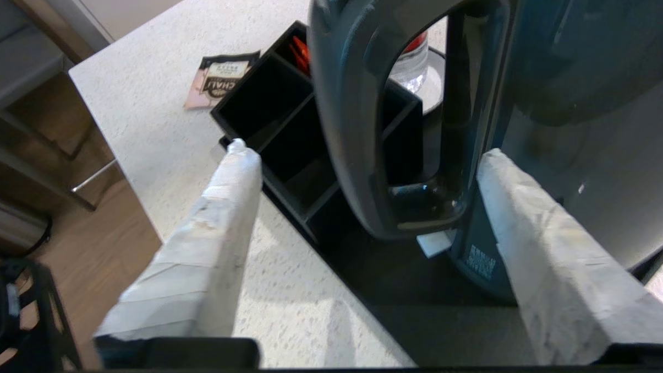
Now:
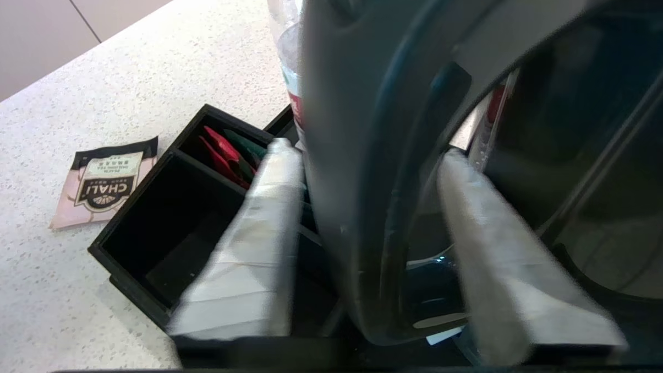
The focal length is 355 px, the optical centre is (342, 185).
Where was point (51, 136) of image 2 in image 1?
[186, 45]
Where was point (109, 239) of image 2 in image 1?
[223, 109]
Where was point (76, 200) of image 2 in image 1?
[200, 90]
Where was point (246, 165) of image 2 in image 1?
hidden
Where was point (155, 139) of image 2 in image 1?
[258, 52]
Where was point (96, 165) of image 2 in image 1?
[215, 67]
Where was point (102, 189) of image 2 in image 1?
[218, 85]
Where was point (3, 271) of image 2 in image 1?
[154, 131]
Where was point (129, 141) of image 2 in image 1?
[239, 53]
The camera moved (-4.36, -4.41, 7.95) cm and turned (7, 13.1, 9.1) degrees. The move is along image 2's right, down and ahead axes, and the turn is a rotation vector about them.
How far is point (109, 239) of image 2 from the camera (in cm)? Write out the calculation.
In image 1: (223, 109)
Lens distortion: small
With the camera's turn undone = (223, 109) rotated by (-7, -13.1, -9.1) degrees = (118, 176)
Parallax in y = 176 - 239 = -63 px
Pixels from centre = 176 - 185 = -9 px
Depth = (focal length × move down - pixels from centre × move ahead) / parallax = (355 × (-4.41) - (-9) × 7.95) / (-63) = (-1565.55 - (-71.55)) / (-63) = -1494 / (-63) = 23.7 cm
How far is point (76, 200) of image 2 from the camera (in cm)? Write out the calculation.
In image 1: (200, 90)
Lens distortion: small
With the camera's turn undone = (200, 90) rotated by (-7, -13.1, -9.1) degrees = (87, 159)
Parallax in y = 159 - 200 = -41 px
Pixels from centre = 159 - 185 = -26 px
Depth = (focal length × move down - pixels from centre × move ahead) / parallax = (355 × (-4.41) - (-26) × 7.95) / (-41) = (-1565.55 - (-206.7)) / (-41) = -1358.85 / (-41) = 33.1 cm
